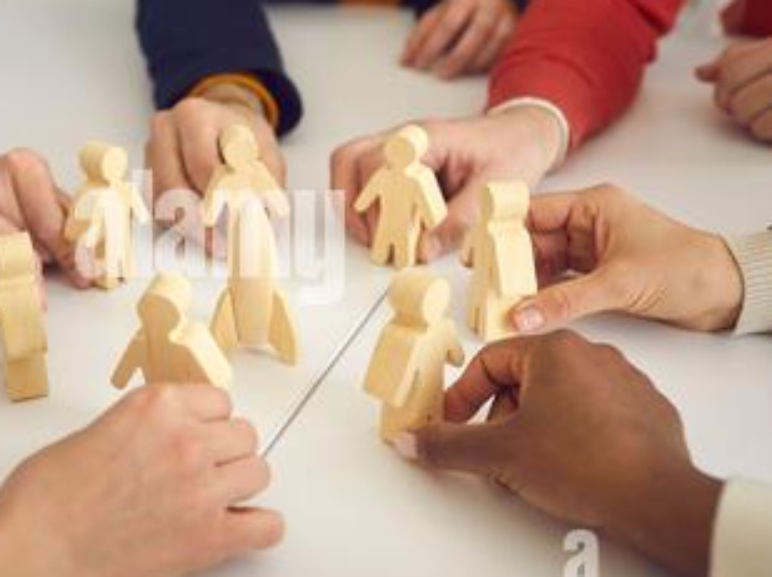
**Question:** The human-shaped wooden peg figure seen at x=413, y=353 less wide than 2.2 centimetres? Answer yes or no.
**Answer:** no

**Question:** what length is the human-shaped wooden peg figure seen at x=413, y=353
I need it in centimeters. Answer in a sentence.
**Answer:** Taking its longest dimension, the human-shaped wooden peg figure seen at x=413, y=353 measures about 8.4 centimetres.

